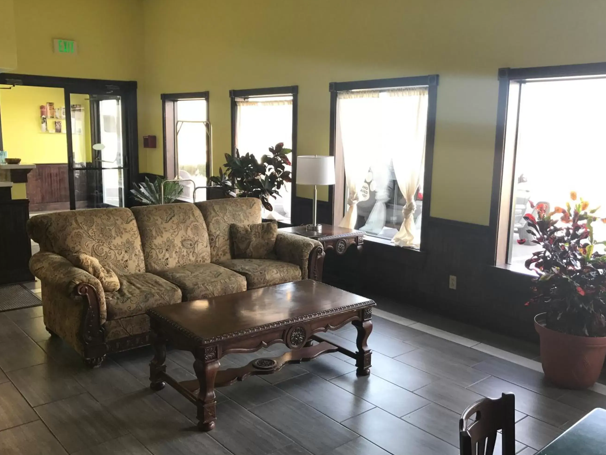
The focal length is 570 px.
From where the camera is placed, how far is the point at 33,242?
747cm

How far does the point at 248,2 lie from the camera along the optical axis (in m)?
6.47

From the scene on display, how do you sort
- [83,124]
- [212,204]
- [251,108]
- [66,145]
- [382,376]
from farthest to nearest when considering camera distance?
[66,145] > [83,124] > [251,108] > [212,204] > [382,376]

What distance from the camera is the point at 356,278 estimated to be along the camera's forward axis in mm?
5492

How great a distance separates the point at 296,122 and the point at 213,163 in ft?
5.81

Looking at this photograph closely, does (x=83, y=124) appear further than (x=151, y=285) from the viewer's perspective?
Yes

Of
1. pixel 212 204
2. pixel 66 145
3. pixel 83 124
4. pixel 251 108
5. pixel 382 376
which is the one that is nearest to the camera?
pixel 382 376

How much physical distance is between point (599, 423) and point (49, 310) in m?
3.65

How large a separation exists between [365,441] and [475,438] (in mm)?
1503

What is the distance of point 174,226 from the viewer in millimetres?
4572

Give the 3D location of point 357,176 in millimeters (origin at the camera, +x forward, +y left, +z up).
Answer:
(5525, -534, 498)

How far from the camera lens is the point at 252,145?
22.0ft

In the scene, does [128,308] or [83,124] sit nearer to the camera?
[128,308]

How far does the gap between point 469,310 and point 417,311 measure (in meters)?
0.50

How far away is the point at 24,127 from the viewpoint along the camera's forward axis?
10290 millimetres

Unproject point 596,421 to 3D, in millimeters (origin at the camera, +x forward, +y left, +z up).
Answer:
(1556, -812, -537)

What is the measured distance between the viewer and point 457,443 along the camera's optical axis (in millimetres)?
2817

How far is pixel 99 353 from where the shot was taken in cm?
368

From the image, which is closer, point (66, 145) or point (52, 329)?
point (52, 329)

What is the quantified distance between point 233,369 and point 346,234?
2.03 m

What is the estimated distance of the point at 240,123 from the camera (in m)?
6.84

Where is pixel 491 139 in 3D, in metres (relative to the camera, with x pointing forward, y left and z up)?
(4.30, -1.43, 0.67)

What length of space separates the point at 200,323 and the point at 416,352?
5.58 ft
